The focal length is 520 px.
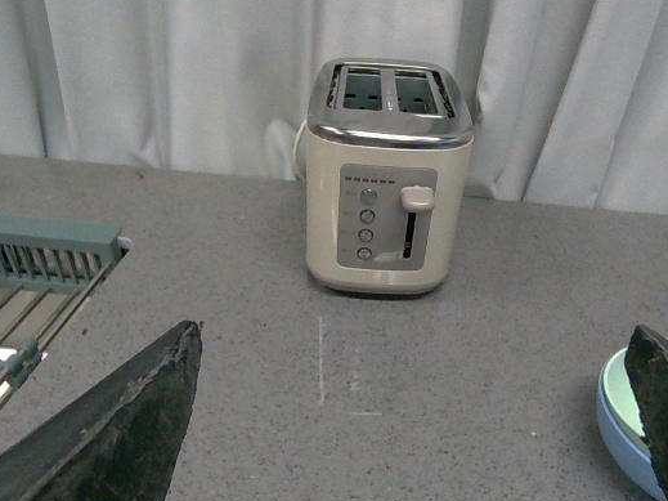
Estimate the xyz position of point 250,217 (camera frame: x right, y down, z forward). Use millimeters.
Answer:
(-106, -43, 664)

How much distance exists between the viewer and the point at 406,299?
0.53 metres

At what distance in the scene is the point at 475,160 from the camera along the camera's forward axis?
0.68 metres

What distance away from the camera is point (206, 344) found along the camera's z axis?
471mm

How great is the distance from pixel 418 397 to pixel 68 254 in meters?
0.45

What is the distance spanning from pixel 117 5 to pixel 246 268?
38.2 centimetres

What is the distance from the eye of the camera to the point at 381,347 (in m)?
0.47

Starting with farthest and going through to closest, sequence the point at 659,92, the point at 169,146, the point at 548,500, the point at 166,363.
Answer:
the point at 169,146, the point at 659,92, the point at 548,500, the point at 166,363

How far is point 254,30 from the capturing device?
2.110ft

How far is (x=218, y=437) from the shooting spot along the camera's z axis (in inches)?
15.34

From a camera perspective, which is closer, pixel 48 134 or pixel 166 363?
pixel 166 363

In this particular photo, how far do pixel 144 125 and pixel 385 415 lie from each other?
56.2 centimetres

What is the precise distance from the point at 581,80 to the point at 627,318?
28.9 centimetres

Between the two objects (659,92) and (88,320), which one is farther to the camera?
(659,92)

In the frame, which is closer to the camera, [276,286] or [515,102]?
[276,286]

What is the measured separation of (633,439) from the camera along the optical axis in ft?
1.07

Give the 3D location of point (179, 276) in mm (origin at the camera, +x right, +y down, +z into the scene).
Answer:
(-164, 27, 557)

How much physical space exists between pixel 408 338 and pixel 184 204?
368mm

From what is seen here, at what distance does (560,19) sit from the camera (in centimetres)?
59.0

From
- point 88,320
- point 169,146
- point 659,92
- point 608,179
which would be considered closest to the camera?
point 88,320

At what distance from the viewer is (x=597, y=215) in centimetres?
69.4

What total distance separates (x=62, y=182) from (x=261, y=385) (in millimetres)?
490

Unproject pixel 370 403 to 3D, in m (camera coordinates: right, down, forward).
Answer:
(0.030, 0.124, 0.417)
